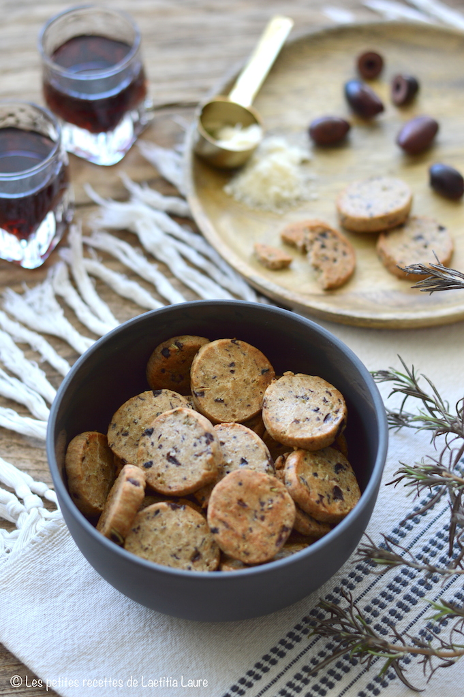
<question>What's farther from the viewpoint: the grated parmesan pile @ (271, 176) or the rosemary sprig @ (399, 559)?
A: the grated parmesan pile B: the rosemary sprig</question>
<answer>A</answer>
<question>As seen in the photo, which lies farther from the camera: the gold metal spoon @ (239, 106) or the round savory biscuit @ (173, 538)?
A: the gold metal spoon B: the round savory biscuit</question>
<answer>A</answer>
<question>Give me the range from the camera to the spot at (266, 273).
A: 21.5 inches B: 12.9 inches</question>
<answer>A</answer>
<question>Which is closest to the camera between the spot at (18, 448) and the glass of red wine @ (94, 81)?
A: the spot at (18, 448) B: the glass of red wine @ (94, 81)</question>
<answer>A</answer>
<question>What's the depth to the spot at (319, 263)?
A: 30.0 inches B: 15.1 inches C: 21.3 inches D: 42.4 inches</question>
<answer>C</answer>
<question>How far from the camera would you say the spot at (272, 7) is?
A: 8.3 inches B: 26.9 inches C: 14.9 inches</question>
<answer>B</answer>
